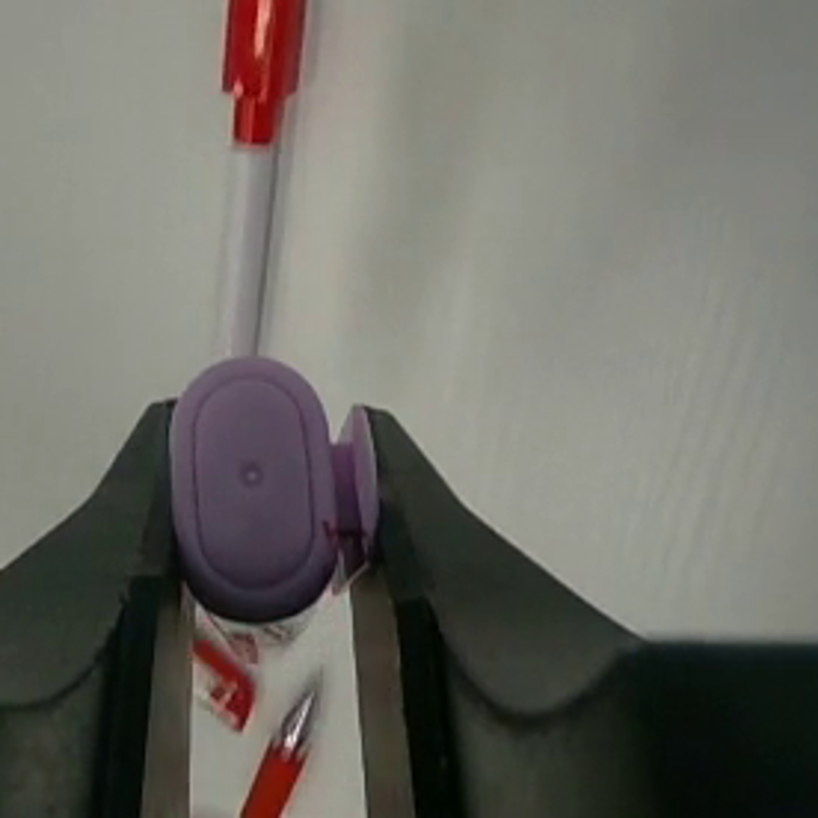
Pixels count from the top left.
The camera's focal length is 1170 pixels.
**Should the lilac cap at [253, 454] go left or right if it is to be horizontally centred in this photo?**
right

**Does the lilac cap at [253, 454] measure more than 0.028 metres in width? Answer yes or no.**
no

